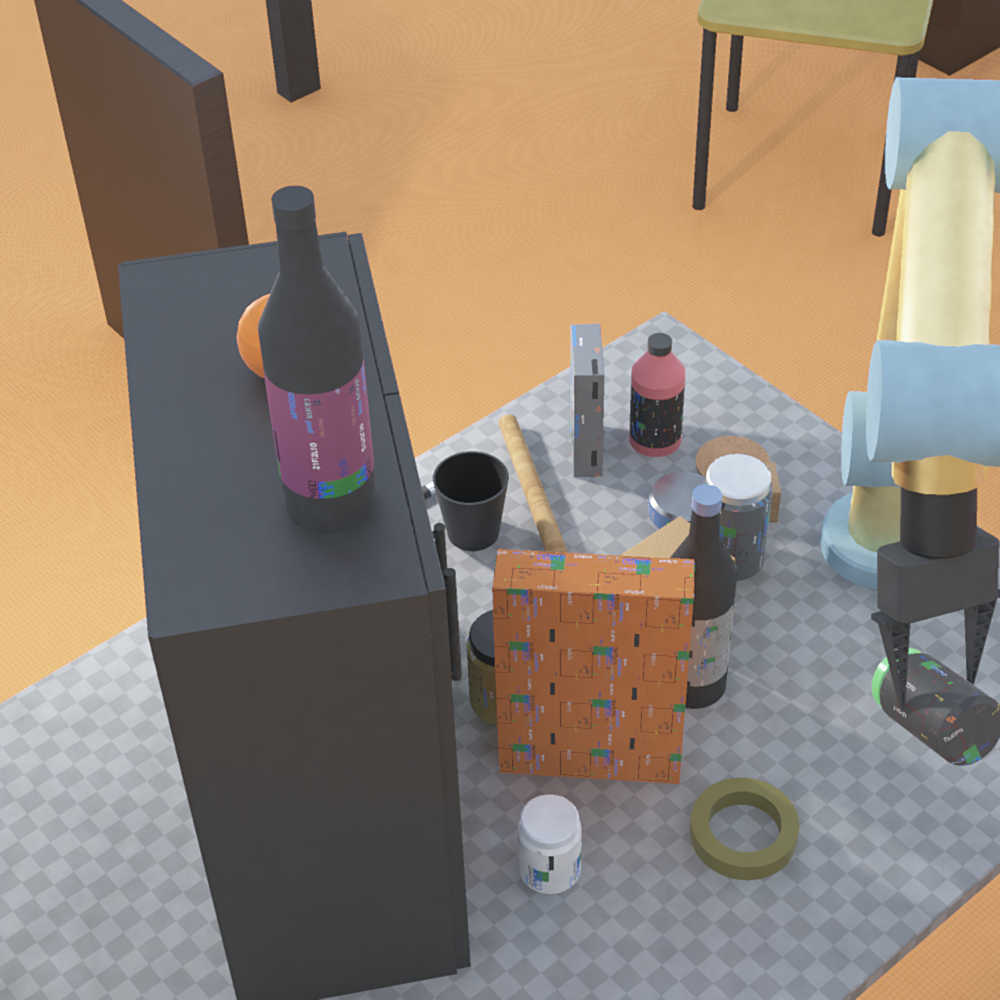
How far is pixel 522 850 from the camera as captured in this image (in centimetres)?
186.5

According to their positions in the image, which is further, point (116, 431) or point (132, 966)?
point (116, 431)

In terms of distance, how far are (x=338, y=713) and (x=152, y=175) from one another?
1.849m

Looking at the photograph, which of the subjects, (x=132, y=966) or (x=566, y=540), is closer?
(x=132, y=966)

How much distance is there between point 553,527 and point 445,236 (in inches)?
69.39

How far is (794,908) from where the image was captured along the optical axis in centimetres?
188.0

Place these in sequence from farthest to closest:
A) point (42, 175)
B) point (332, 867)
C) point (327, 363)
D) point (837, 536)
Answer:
point (42, 175)
point (837, 536)
point (332, 867)
point (327, 363)

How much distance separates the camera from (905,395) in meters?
1.588

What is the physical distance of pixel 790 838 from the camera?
1.911 meters

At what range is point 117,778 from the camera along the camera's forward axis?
201.5cm

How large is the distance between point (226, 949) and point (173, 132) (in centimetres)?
164.6

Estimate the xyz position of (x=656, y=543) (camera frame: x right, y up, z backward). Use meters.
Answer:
(0.181, -0.050, -2.145)

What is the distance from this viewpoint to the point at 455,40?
442.1 centimetres

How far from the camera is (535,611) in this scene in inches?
71.37

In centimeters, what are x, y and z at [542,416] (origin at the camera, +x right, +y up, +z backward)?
(5.5, 10.9, -240.6)

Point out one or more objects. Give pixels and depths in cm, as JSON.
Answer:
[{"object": "box", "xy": [587, 400], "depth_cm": 223.2}, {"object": "jar", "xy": [743, 509], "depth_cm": 210.5}]

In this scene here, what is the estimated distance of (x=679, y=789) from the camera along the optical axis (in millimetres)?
1987

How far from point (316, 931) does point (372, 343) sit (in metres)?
0.554
